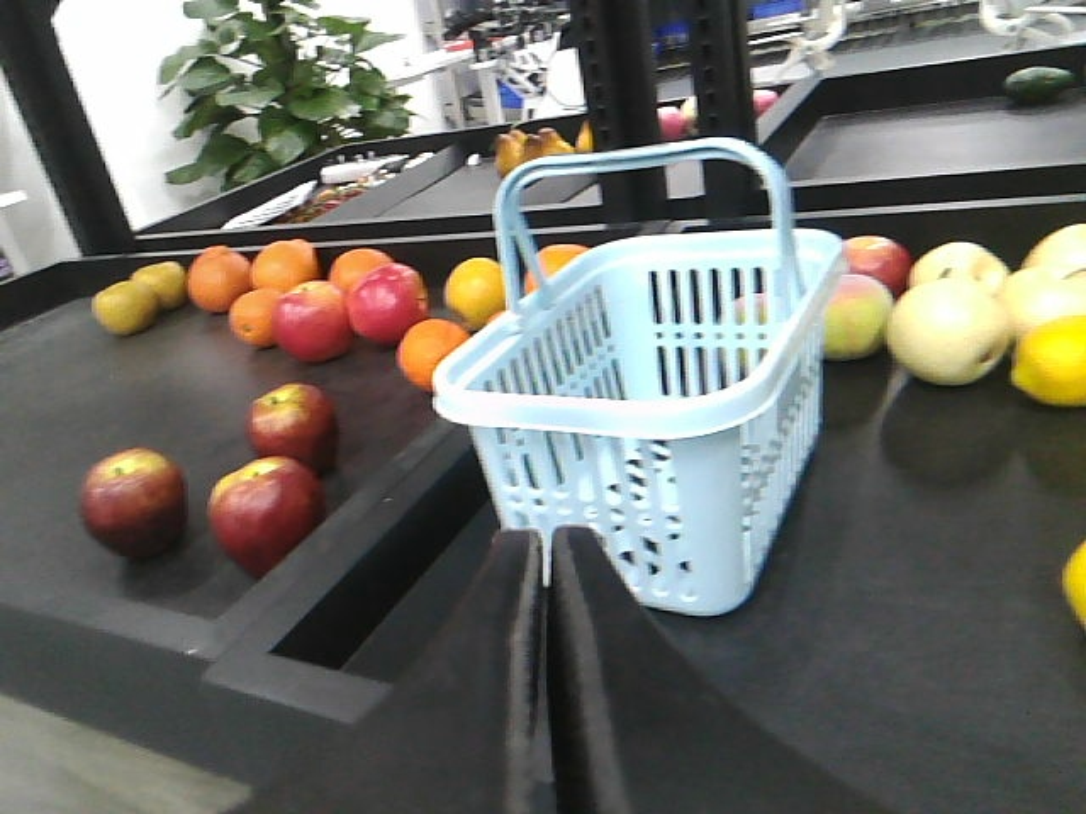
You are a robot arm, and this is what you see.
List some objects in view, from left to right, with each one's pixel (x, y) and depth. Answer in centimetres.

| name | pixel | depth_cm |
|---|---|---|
| yellow lemon | [128, 307] | 124.3 |
| red apple | [133, 501] | 63.3 |
| yellow lemon | [167, 278] | 131.8 |
| orange fruit | [218, 275] | 123.8 |
| orange fruit | [250, 316] | 105.8 |
| red apple | [263, 509] | 57.2 |
| green leafy plant | [270, 85] | 287.9 |
| orange fruit | [282, 265] | 118.5 |
| red apple | [297, 421] | 70.0 |
| red apple | [309, 323] | 95.9 |
| orange fruit | [347, 268] | 106.9 |
| red apple | [386, 302] | 94.8 |
| orange fruit | [428, 341] | 81.4 |
| yellow lemon | [474, 289] | 94.2 |
| white plastic basket | [660, 397] | 70.3 |
| red apple | [883, 258] | 77.4 |
| yellow lemon | [1049, 365] | 58.7 |
| yellow lemon | [1074, 570] | 42.1 |

